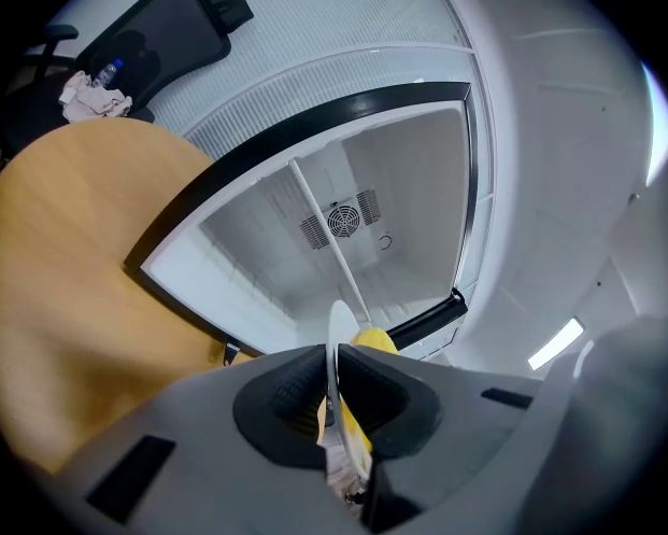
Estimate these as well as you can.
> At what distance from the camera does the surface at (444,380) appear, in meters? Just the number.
0.053
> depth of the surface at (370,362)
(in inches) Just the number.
3.1
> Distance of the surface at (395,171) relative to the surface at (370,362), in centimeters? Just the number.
34.0
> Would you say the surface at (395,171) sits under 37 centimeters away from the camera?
yes
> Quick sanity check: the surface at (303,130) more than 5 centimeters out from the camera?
yes
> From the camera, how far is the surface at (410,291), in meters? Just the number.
0.376
